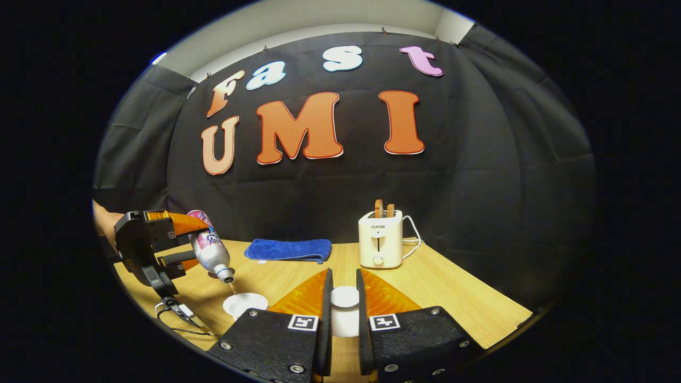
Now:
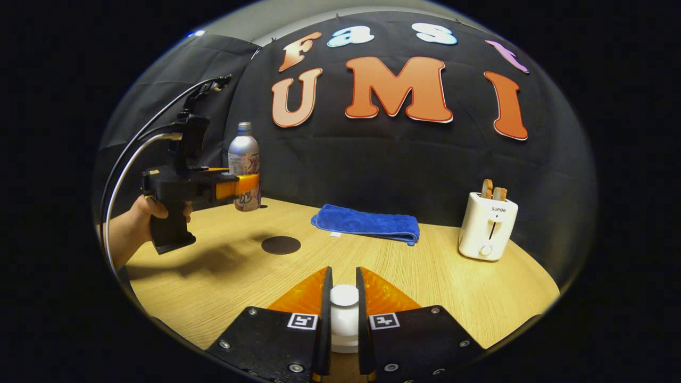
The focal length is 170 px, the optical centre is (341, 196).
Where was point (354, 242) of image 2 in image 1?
[274, 266]
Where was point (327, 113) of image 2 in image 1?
[245, 159]
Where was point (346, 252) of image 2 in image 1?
[267, 274]
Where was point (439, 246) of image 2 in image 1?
[346, 261]
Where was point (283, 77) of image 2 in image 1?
[210, 123]
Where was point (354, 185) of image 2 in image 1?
[273, 220]
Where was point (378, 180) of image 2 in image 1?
[290, 214]
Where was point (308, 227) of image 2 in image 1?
[242, 258]
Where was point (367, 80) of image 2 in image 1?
[272, 127]
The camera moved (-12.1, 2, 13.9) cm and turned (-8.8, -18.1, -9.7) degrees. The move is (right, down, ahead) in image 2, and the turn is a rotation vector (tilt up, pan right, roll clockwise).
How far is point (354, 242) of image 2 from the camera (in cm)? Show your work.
Match in image 1: (274, 266)
Lens distortion: too large to triangulate
Depth by eye ≈ 43.1 cm
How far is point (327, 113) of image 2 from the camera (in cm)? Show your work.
Match in image 1: (245, 159)
Lens distortion: too large to triangulate
Depth by eye ≈ 59.1 cm
